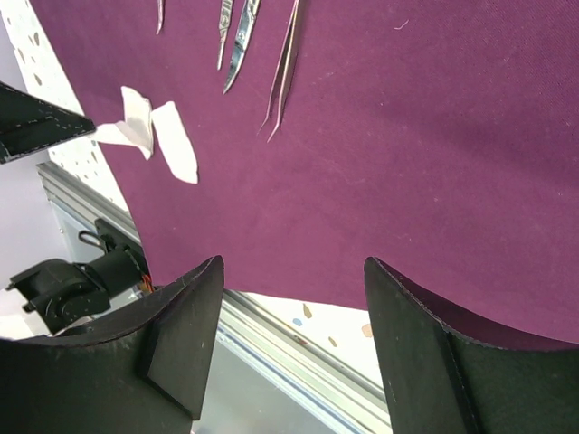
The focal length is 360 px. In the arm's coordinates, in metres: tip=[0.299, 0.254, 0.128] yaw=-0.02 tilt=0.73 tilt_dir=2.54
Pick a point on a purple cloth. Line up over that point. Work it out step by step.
Purple cloth: at (422, 154)
Going straight down, the gripper lands at: (401, 182)
Gap right in the picture ≈ 0.011 m
Gap up in the picture ≈ 0.021 m
Picture right, in the arm's axes = (cos(yaw), sin(yaw)) = (cos(-0.02), sin(-0.02)) = (1.000, -0.020)
Picture up, in the arm's axes = (-sin(yaw), cos(yaw)) = (0.020, 1.000)
Move = gap right * picture right + gap up * picture up = 0.011 * (1.000, -0.020) + 0.021 * (0.020, 1.000) = (0.011, 0.021) m
New position = tip + move = (0.299, 0.254) + (0.011, 0.021) = (0.310, 0.275) m
Length of the move = sqrt(0.011^2 + 0.021^2) = 0.024 m
Lined up already (within 0.02 m)? 0.024 >= 0.02, so no
